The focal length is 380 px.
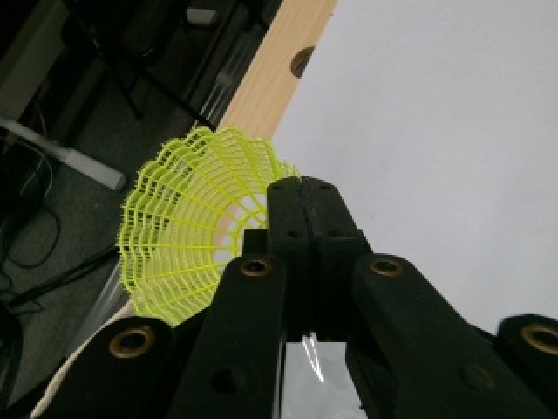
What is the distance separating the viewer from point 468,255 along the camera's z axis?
32.9 cm

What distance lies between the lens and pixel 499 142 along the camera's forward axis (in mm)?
350

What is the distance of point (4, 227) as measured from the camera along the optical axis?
1580 millimetres

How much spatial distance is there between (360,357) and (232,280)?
1.22 inches

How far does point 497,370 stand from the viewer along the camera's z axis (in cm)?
5.1

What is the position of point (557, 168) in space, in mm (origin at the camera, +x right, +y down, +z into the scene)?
(239, -35, 326)

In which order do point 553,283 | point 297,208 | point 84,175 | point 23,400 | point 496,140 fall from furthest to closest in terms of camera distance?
point 84,175, point 23,400, point 496,140, point 553,283, point 297,208

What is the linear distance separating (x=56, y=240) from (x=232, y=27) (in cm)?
107.0

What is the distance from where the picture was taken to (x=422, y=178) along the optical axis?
14.35 inches

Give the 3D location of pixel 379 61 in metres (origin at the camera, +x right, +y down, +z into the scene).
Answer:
(0.112, -0.165, 0.423)

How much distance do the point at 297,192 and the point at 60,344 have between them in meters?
1.468

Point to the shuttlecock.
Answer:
[189,231]

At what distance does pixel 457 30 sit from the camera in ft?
1.316

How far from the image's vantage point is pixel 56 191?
1538 millimetres

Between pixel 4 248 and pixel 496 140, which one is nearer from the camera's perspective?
pixel 496 140

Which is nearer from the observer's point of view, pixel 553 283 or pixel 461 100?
pixel 553 283

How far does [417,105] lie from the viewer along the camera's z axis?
0.390 m

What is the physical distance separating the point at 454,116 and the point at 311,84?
163mm
